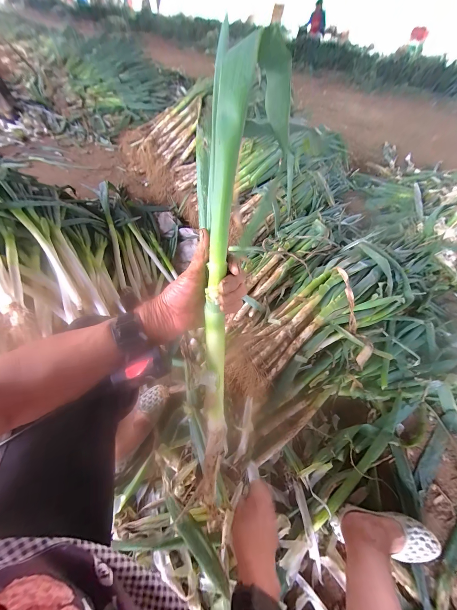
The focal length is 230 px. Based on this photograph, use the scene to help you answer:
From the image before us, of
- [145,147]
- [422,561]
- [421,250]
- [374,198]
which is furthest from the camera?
[145,147]

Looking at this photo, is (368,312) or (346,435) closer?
(346,435)

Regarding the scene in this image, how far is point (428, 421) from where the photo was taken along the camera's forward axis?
0.742 meters

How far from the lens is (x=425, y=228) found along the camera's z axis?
1167 millimetres

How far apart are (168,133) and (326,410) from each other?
1.946 m

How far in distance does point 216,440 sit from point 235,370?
32.3cm

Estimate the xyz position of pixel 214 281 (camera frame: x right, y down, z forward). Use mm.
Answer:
(-18, -29, 276)

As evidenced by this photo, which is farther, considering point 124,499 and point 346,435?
point 346,435

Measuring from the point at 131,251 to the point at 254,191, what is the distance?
805 mm

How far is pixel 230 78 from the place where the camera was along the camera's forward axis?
0.649 ft

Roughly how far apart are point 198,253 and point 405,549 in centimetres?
80.8

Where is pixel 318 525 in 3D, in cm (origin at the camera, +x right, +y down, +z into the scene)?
(21.7, 53.5, 54.9)

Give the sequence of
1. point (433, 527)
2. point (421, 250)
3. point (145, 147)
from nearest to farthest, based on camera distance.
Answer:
point (433, 527) < point (421, 250) < point (145, 147)

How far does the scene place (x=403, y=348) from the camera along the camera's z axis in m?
0.839

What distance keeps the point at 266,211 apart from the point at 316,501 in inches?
51.28

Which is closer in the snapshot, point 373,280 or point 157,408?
point 157,408

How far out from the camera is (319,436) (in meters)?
0.688

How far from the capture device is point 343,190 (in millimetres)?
1678

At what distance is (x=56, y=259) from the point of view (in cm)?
83.0

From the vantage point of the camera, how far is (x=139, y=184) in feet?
6.776

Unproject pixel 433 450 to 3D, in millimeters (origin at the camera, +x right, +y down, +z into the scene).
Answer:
(631, 448, 698)

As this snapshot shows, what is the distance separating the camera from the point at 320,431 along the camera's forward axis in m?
0.701

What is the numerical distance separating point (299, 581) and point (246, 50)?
2.977 ft
